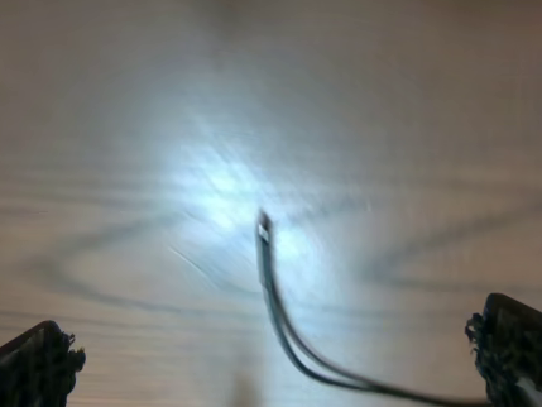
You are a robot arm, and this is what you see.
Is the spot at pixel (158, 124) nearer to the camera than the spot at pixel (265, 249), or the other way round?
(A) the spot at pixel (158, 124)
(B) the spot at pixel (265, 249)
(A) the spot at pixel (158, 124)
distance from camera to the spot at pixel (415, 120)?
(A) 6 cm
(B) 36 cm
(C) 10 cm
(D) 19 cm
(D) 19 cm
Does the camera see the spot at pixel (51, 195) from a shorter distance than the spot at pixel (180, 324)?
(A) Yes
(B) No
(A) Yes
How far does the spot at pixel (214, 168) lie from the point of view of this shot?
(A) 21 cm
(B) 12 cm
(A) 21 cm
